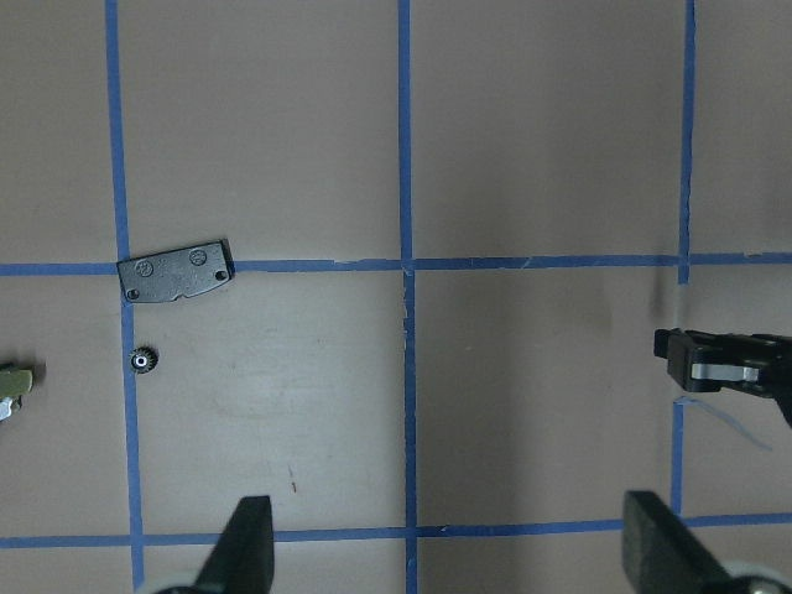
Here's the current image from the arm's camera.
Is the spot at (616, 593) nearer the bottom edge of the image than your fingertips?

Yes.

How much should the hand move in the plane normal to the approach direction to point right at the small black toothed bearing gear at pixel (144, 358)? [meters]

To center the small black toothed bearing gear at pixel (144, 358) on the tool axis, the gripper moves 0.230 meters to the left and 0.029 meters down.

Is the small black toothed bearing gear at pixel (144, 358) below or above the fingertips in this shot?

The small black toothed bearing gear at pixel (144, 358) appears above the fingertips in the shot.

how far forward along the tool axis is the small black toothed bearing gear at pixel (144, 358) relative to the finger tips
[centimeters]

Estimated 32.1 centimeters.

